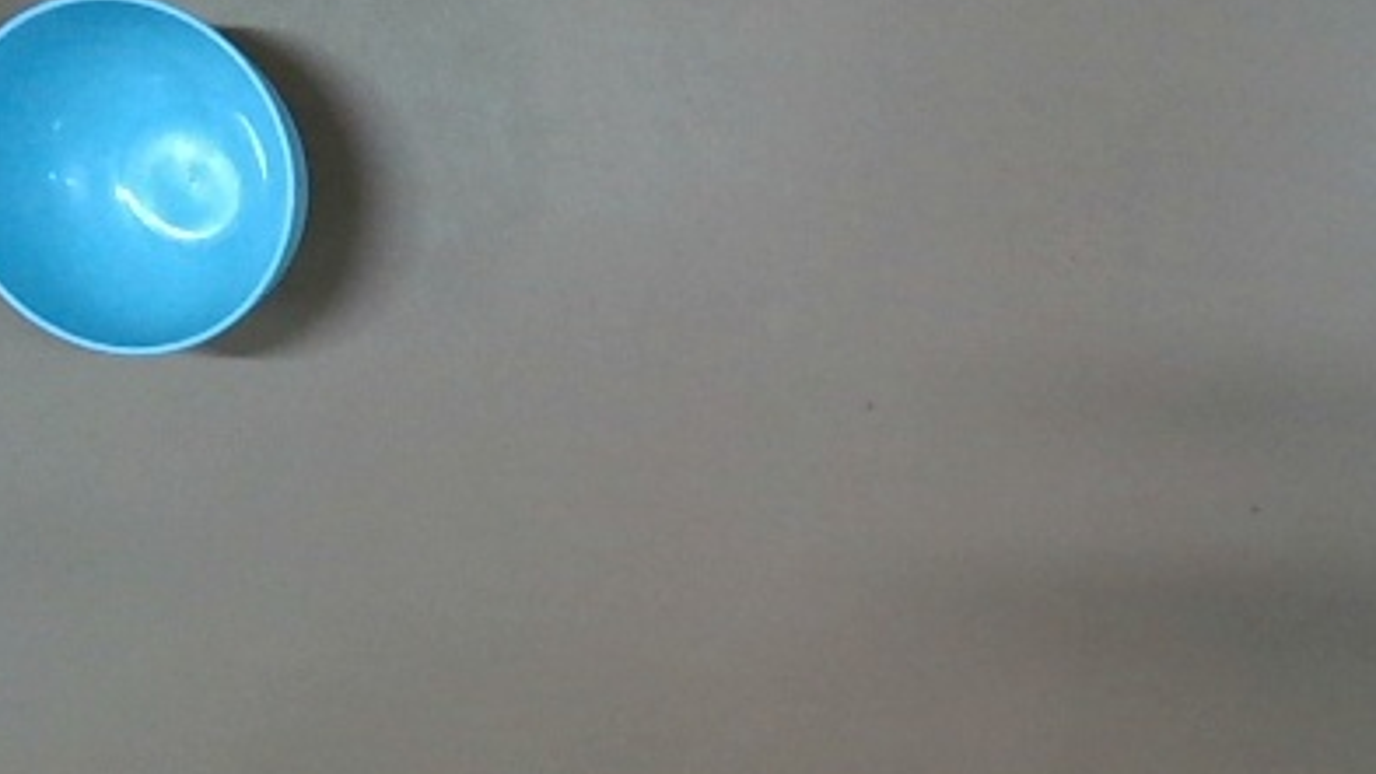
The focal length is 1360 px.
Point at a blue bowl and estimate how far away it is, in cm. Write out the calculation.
Location: (127, 194)
Edges: (1, 292), (239, 54)
Apparent span = √((239 − 1)² + (292 − 54)²) = 337 px
Physical span ≈ 13.2 cm
Distance = focal length × physical span / apparent span = 1360 × 13.2 / 337 = 53.3 cm
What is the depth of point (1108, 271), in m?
0.571
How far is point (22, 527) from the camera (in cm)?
58.7
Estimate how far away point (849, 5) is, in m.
0.552
